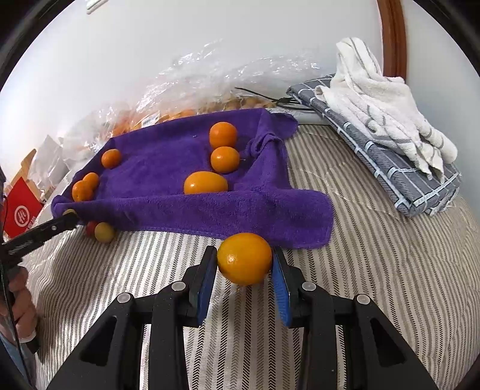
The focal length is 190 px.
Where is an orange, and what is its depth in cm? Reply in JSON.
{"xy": [244, 256], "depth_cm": 10.1}
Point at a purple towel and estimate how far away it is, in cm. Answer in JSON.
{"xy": [267, 193], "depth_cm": 13.3}
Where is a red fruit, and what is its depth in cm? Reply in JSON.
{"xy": [90, 226], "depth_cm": 16.4}
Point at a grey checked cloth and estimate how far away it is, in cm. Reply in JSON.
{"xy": [400, 174], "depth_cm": 14.0}
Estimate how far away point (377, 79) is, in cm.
15.2
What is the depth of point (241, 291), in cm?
12.2
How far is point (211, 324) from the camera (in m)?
0.107
